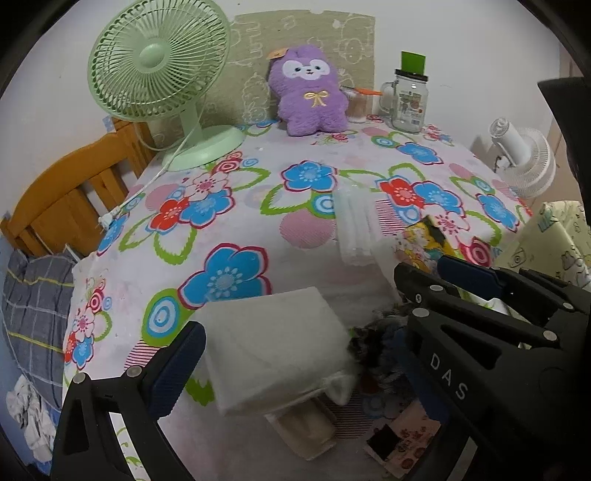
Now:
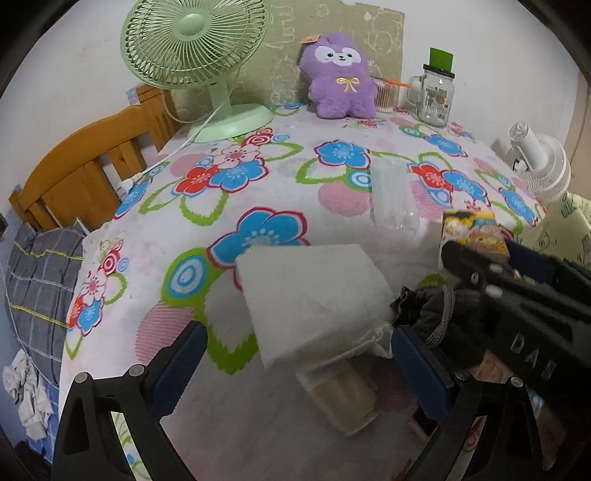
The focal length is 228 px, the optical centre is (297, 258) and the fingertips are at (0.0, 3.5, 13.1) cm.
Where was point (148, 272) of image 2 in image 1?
[129, 312]
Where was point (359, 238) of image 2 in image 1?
[320, 273]
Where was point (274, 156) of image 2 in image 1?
[241, 184]
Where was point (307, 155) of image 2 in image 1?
[274, 181]
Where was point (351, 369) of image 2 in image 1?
[310, 404]
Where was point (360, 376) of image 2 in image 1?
[319, 410]
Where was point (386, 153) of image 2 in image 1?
[355, 171]
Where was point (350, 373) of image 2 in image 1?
[310, 408]
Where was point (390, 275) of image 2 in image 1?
[352, 310]
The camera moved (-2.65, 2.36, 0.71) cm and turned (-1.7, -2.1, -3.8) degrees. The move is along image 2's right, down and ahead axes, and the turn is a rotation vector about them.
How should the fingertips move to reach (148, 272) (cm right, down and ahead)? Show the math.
In image 1: (129, 312)
Lens distortion: too large to triangulate
Estimated depth ≈ 17.3 cm
Right of the camera ≈ -13.5 cm
Down from the camera ≈ 1.3 cm
Offset = (right, down, depth) - fingertips = (-13.5, 1.3, 17.3) - (0.0, 3.5, 13.1) = (-13.5, -2.2, 4.2) cm
Would closing now pinch that exact spot? no
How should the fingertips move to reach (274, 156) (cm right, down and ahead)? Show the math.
In image 1: (241, 184)
Lens distortion: small
With the camera's turn undone = (241, 184) rotated by (1.7, 2.1, 3.8) degrees = (254, 174)
Disparity in x = 254 - 274 = -20 px
Pixels from centre = 254 - 297 = -43 px
Depth = (focal length * move right - pixels from centre * move ahead) / disparity = (228 * (-2.65) - (-43) * 0.71) / (-20) = (-604.2 - (-30.53)) / (-20) = -573.67 / (-20) = 28.7 cm
Right of the camera ≈ -3.2 cm
Down from the camera ≈ -13.9 cm
Offset = (right, down, depth) - fingertips = (-3.2, -13.9, 28.7) - (0.0, 3.5, 13.1) = (-3.2, -17.4, 15.6) cm
Would closing now pinch that exact spot? no
